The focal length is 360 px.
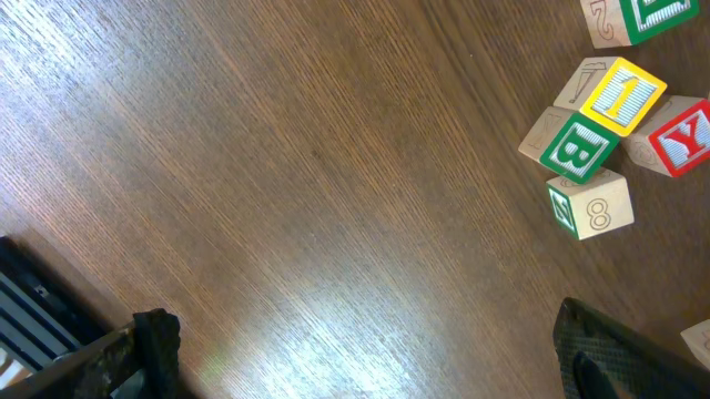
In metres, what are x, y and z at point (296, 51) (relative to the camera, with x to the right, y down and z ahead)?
(-0.034, -0.086, 0.208)

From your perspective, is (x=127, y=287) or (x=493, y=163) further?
(x=127, y=287)

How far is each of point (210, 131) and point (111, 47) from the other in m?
0.074

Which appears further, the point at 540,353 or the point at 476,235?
the point at 540,353

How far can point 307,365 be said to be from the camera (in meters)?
0.290

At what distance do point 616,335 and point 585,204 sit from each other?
0.150 metres

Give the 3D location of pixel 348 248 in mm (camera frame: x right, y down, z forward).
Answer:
(-5, 33, 250)

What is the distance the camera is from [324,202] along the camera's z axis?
0.786 feet

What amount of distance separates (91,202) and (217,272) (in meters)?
0.100

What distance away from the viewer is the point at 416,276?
0.254 m

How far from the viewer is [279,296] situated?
0.268m

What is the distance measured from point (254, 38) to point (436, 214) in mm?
155

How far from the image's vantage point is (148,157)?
0.776 ft

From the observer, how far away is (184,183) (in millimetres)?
241

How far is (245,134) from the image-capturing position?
227 mm

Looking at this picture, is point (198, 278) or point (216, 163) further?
point (198, 278)

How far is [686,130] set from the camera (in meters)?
0.181
